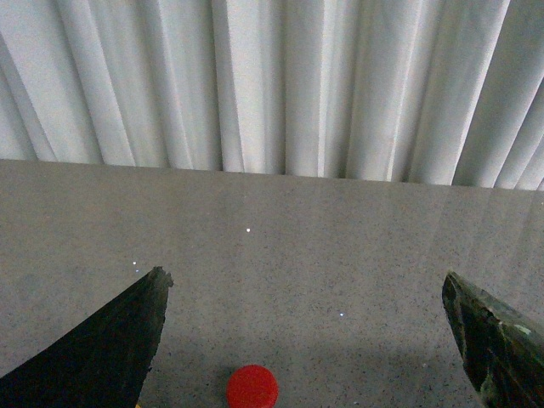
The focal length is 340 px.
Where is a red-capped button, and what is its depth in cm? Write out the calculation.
Position in the image: (252, 387)
Opposite edges: (227, 386), (278, 386)
Apparent size = 278 - 227 = 51 px
Real size ~ 3.7 cm
Distance = focal length * real size / apparent size = 340 * 3.7 / 51 = 24.7 cm
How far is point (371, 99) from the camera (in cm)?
59.9
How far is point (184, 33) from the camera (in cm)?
58.5
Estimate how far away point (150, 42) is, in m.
0.586
